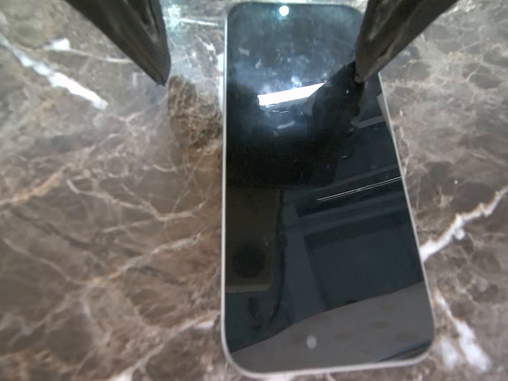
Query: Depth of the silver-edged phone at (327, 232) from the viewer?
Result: That's 8.2 cm.
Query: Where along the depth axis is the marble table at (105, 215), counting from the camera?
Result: About 8.6 cm.
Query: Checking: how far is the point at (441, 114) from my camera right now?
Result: Roughly 9.9 cm.
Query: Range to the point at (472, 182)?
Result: The depth is 9.0 cm.
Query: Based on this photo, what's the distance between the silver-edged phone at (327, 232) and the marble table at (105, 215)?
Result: About 8.7 cm, straight-line.
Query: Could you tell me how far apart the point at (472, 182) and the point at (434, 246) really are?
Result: Approximately 3.5 cm.
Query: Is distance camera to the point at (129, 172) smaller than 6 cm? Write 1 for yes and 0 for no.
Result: 0
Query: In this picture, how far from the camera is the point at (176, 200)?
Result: Looks like 8.8 cm.
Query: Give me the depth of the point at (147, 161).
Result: That's 9.2 cm.
